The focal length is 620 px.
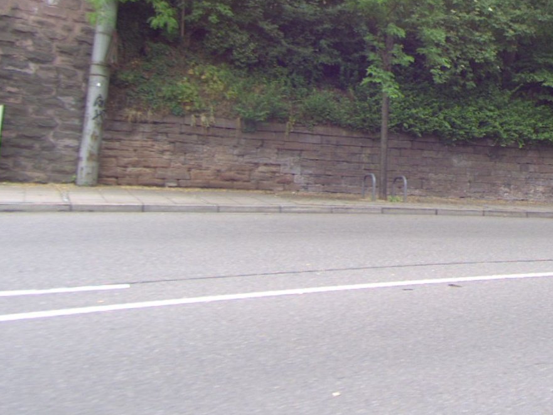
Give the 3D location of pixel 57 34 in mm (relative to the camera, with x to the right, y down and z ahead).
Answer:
(-4331, -3354, 12942)

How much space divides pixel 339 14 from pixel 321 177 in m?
4.00

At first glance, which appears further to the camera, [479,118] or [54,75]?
[479,118]

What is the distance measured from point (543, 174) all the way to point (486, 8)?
14.7ft

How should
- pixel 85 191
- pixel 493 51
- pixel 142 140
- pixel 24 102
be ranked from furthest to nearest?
pixel 493 51 → pixel 142 140 → pixel 24 102 → pixel 85 191

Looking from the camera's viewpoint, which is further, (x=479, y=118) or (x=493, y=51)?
(x=493, y=51)

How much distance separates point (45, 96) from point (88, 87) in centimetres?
84

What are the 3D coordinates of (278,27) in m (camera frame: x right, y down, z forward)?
(0.04, -3.90, 13.85)

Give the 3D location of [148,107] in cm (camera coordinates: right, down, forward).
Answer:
(-268, -208, 1361)

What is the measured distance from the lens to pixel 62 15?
42.6ft

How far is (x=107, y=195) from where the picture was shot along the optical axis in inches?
397

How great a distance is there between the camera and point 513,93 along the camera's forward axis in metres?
16.1

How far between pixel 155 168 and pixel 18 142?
259 cm

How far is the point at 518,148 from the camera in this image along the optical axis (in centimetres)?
1557

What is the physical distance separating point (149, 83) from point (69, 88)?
160cm

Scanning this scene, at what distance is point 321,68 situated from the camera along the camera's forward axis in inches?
624

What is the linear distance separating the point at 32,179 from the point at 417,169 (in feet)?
27.9

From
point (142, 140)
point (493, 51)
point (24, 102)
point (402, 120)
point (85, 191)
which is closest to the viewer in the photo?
point (85, 191)

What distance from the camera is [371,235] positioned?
829 cm

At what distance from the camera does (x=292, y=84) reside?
15.0m

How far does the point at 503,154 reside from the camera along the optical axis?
50.8 feet

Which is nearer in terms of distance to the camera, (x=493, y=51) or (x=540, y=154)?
(x=540, y=154)

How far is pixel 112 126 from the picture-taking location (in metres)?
13.4
